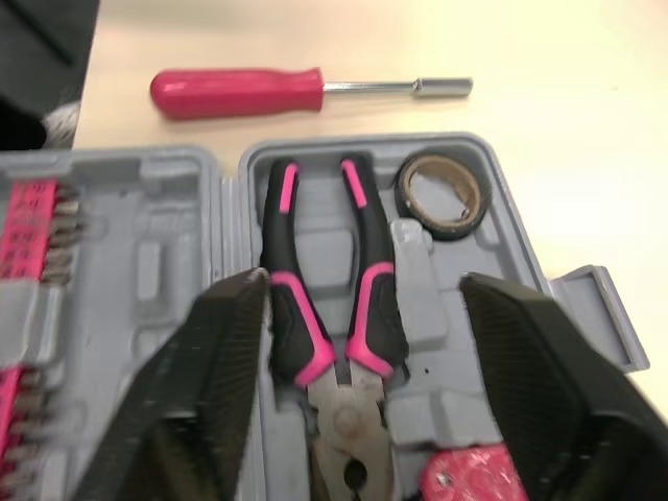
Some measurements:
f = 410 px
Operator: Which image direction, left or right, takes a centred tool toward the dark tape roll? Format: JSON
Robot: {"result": "right"}
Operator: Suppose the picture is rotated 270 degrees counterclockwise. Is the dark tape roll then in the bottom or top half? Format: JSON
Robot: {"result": "bottom"}
